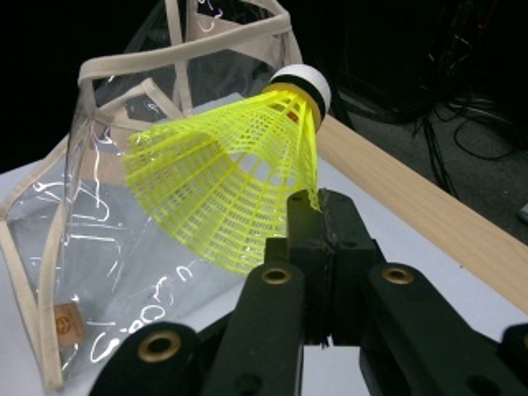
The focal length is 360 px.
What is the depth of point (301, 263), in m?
0.080
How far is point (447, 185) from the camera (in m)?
1.340
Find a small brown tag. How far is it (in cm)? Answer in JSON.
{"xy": [66, 315], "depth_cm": 26.8}
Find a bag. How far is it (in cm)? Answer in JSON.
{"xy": [106, 276], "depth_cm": 31.8}
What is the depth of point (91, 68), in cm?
20.3
